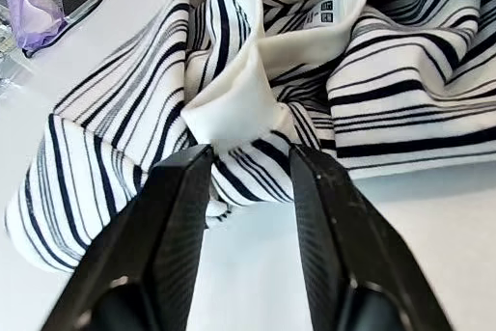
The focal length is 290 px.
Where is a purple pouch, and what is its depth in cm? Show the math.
Pixel: (38, 19)
Endpoints: (10, 23), (59, 8)
Apparent size = √((59 − 10)² + (23 − 8)²) = 51 px
True size ≈ 9.1 cm
Depth = focal length × true size ÷ apparent size = 290 × 9.1 ÷ 51 = 51.7 cm
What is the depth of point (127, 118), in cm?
12.8
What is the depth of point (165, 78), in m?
0.12
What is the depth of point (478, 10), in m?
0.11
